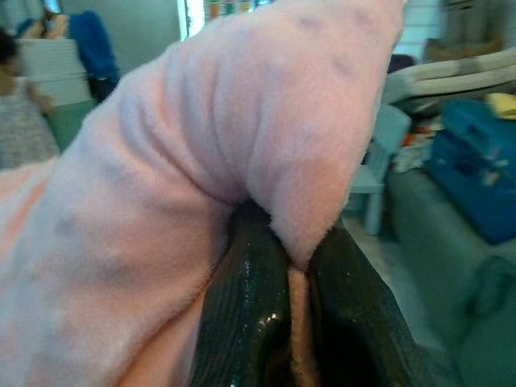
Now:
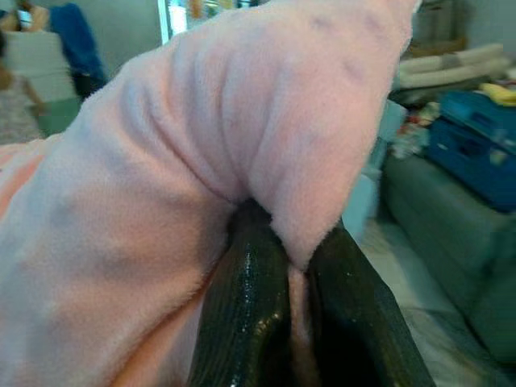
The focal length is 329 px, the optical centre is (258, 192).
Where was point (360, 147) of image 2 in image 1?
moved
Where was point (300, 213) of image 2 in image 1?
moved
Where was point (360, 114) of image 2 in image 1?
moved
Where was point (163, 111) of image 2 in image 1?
moved
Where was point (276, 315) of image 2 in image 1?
on the gripper
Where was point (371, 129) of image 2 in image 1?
moved
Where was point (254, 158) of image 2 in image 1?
moved
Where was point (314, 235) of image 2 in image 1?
moved
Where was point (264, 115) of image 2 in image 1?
moved
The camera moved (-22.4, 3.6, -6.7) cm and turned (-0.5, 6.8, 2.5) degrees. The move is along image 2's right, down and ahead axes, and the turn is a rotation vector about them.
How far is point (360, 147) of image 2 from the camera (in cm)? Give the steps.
Match in image 1: it moved, so can't triangulate
Estimated depth ~ 7.4 cm
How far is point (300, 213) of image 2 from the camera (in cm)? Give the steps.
Match in image 1: it moved, so can't triangulate
Estimated depth ~ 6.9 cm
